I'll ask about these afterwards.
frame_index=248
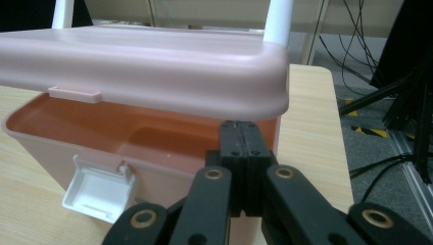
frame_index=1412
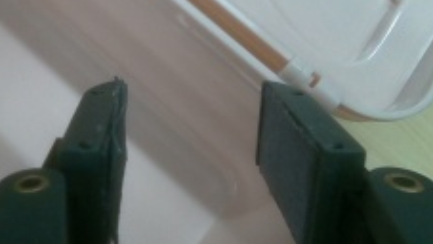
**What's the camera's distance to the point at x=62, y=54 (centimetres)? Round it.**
24

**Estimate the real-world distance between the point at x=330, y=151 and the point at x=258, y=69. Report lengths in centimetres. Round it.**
5

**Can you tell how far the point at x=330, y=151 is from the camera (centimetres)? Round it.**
7

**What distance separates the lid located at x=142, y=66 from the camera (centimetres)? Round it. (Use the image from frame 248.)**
9

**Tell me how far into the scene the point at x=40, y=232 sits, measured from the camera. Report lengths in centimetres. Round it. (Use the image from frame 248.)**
24

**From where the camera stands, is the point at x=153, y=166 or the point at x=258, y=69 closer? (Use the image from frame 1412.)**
point at x=258, y=69

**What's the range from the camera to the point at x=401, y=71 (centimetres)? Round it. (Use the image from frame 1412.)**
17

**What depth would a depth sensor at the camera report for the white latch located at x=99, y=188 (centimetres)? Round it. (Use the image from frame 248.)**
15

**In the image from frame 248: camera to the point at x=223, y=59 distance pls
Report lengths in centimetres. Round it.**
8

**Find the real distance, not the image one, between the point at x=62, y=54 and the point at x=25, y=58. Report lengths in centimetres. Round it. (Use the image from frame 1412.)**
2

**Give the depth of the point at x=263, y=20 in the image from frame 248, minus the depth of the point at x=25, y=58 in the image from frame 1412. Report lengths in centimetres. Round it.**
120

